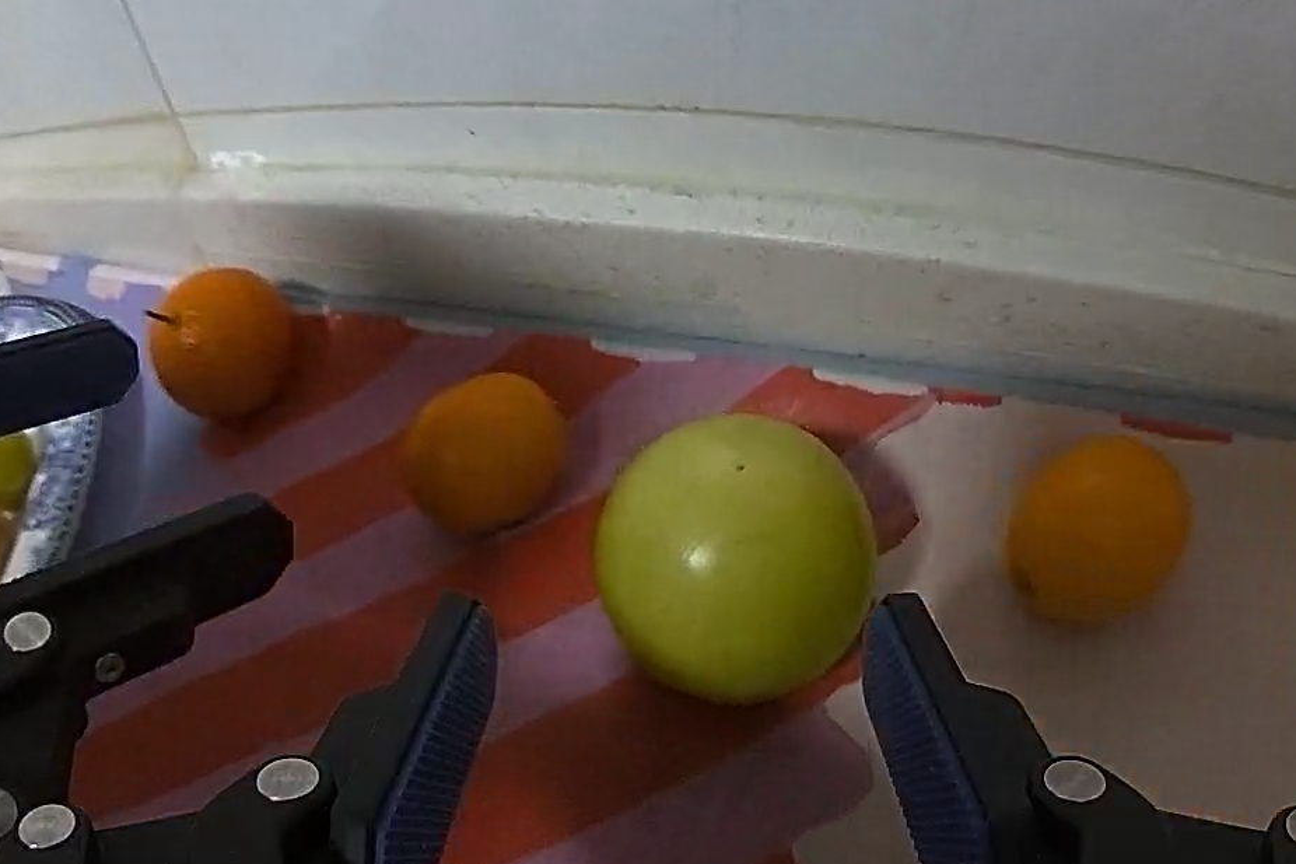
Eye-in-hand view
From the lens, the raised white ledge is about 17.1 cm away.
To fit around the large green apple, the fingers should spread 4.7 cm.
Measured in 3D, the distance from the raised white ledge at column 804, row 245 to the large green apple at column 734, row 553 is 6.9 cm.
Between the plate and the large green apple, the one more in the foreground is the large green apple.
